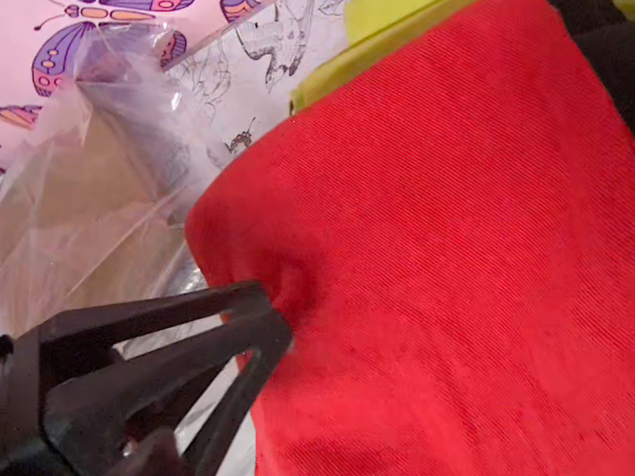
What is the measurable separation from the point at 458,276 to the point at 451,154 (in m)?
0.045

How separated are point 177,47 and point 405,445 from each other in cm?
55.9

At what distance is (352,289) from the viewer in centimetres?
24.3

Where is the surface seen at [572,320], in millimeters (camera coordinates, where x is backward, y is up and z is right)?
(-175, -26, 87)

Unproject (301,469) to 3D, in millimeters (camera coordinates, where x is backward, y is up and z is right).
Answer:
(-261, -93, -3)

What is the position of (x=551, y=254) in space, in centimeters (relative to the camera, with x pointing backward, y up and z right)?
(-17.9, -0.6, 8.2)

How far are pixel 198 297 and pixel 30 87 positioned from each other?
609 mm

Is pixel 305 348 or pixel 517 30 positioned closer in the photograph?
pixel 517 30

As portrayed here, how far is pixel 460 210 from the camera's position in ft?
0.668

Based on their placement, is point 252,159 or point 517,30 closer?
point 517,30

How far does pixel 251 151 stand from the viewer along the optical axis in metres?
0.271

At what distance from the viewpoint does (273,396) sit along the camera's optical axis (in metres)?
0.270

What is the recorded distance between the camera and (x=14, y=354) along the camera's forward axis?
0.752ft

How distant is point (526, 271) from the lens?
18.7 centimetres

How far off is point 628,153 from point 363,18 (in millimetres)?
215

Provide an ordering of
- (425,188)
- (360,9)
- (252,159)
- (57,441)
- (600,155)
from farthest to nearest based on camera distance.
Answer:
(360,9)
(252,159)
(425,188)
(57,441)
(600,155)

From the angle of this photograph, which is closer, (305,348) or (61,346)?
(61,346)

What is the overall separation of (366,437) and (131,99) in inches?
19.36

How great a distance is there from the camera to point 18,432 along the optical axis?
19.3cm

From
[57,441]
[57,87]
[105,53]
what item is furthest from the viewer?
[57,87]

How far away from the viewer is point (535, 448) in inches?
7.68

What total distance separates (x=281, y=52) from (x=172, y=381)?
0.395 m

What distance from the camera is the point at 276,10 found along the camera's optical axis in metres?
0.554
